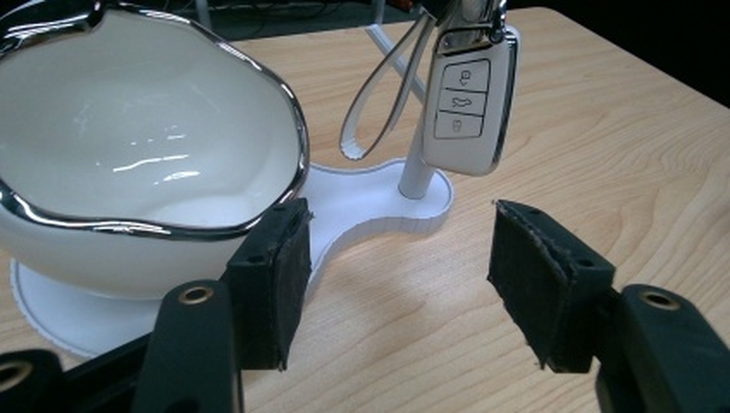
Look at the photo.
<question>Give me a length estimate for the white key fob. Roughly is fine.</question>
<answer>Roughly 2 inches at its longest.</answer>
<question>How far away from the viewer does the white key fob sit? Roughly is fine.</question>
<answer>Around 6 inches.</answer>
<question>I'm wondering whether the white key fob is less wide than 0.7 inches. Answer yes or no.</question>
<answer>no</answer>
